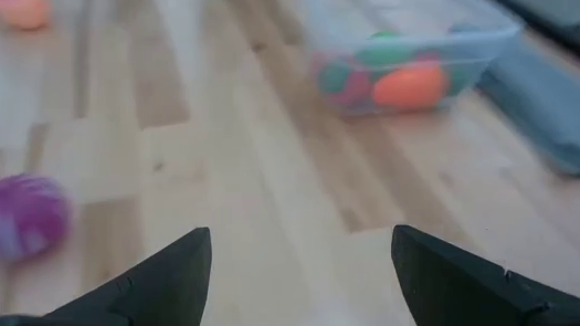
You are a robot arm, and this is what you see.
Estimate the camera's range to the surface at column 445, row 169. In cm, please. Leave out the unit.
31
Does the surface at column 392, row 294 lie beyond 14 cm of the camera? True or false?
True
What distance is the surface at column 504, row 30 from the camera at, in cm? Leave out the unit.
34
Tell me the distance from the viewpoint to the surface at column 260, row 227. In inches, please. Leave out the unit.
10
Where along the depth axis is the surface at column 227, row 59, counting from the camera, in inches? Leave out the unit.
16
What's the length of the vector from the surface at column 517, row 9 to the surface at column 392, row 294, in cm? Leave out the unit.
53
